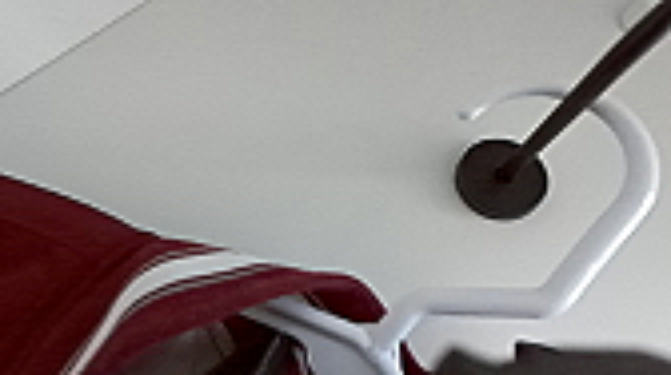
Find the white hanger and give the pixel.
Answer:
[561,289]

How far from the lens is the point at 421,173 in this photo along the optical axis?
0.756 feet

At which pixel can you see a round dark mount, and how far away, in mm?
(501, 181), 223 mm

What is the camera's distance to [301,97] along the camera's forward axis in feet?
0.82

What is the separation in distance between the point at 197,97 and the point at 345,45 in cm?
11.2

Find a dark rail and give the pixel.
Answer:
(589, 85)

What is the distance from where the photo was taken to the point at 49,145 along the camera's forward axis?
0.24 m

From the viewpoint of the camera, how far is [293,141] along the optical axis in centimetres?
23.8

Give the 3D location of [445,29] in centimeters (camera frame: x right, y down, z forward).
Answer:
(8.5, -12.4, 26.4)

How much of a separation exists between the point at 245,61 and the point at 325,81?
60 millimetres

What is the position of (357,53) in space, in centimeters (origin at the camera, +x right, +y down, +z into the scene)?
(1.9, -10.4, 25.9)

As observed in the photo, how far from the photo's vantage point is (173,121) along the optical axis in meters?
0.24

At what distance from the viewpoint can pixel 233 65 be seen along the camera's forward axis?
25.7 cm

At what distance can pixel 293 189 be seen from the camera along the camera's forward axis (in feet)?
0.75

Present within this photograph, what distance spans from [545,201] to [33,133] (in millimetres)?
339

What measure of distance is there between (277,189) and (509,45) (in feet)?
0.65

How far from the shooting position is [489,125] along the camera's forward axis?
0.789ft
